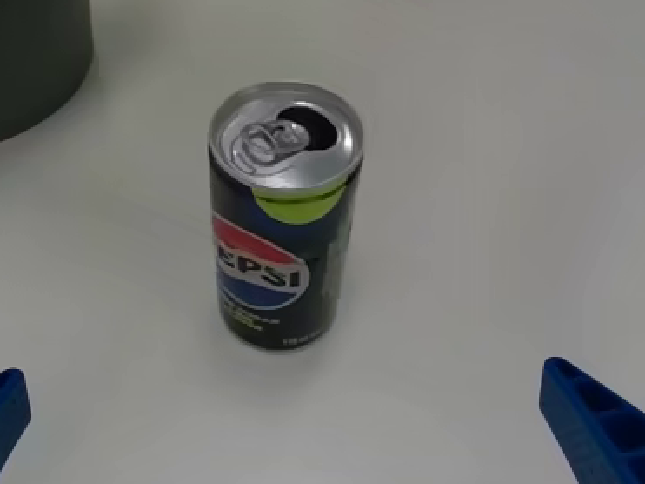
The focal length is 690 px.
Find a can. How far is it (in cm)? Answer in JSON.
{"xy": [284, 181], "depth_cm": 21.3}
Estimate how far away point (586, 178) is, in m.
0.360
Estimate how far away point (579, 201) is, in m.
0.350
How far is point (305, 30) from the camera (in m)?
0.434
